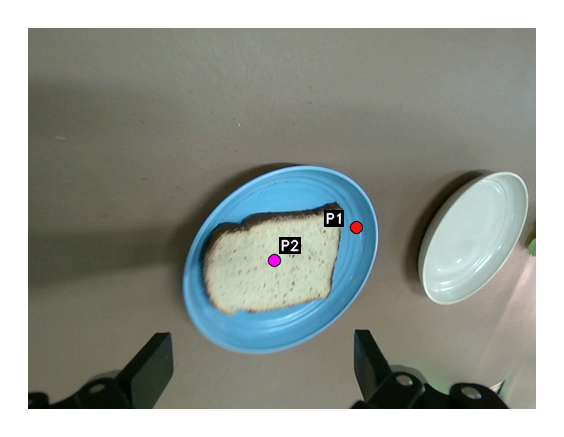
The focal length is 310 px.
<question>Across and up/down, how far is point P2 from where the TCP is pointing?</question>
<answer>0.0 inches right, 0.6 inches up</answer>
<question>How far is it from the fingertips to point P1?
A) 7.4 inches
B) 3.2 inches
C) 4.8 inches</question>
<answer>A</answer>
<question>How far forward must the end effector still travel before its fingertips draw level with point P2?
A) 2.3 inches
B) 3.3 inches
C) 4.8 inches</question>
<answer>C</answer>
